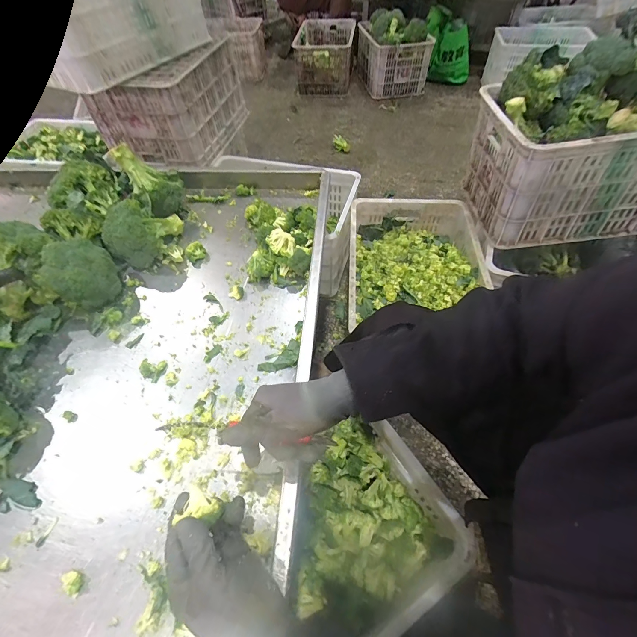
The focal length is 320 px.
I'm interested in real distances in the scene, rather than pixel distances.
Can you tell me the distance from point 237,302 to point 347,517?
0.448 m

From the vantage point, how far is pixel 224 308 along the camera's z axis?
62.0cm

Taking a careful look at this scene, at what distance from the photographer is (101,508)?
17.06 inches

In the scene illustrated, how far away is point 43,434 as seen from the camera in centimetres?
49.5

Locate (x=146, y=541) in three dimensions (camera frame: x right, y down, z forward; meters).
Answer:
(-0.218, 0.284, 0.408)

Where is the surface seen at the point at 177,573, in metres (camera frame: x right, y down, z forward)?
(-0.128, 0.232, 0.292)

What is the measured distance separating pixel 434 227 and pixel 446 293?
356mm

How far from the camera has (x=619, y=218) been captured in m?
0.773

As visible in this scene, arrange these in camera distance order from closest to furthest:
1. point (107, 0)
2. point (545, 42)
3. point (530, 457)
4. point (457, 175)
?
point (530, 457), point (107, 0), point (457, 175), point (545, 42)

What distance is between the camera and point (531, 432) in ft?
1.254

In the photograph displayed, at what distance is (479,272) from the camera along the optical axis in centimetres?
85.1

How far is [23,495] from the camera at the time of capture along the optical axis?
446mm

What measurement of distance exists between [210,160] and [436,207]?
0.779m

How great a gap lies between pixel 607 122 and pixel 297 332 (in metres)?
0.936

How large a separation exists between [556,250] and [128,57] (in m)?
1.275

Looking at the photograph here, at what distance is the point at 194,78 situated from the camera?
95.3cm

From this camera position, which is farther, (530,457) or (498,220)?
(498,220)

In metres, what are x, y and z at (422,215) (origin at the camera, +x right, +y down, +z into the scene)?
(0.335, -0.334, 1.038)

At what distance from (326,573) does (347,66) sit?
2193 millimetres

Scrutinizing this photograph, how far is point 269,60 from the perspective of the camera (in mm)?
1995

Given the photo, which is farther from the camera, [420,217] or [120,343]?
[420,217]

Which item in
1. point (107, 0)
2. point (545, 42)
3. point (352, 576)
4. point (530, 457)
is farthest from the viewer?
point (545, 42)

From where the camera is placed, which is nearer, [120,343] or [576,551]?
[576,551]
